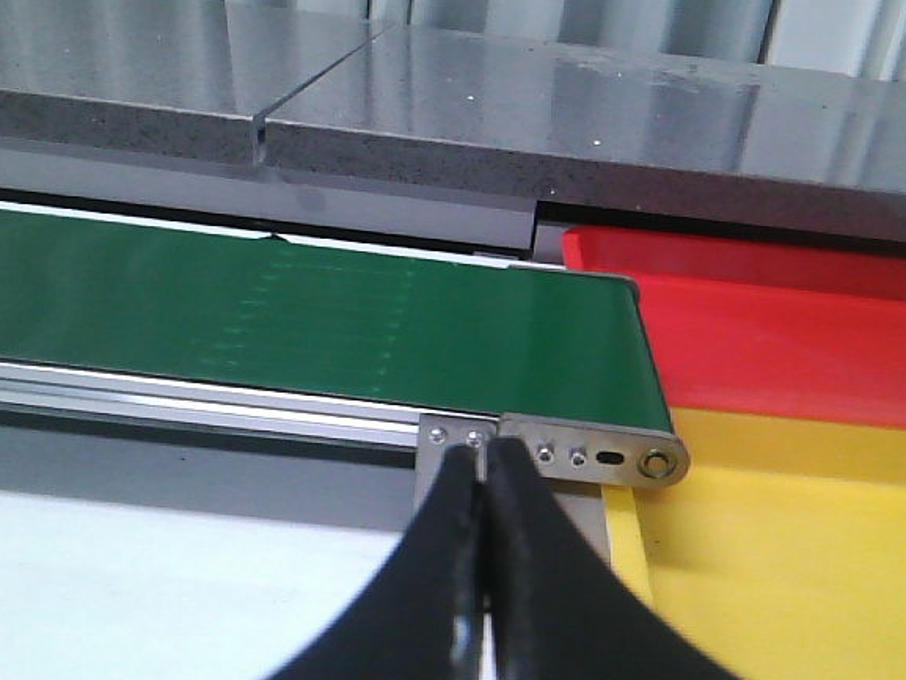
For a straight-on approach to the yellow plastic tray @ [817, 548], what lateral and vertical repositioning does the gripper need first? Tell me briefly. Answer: 15.4 cm right and 17.0 cm down in the gripper's frame.
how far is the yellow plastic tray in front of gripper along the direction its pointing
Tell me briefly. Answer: 20.4 cm from the fingertips.
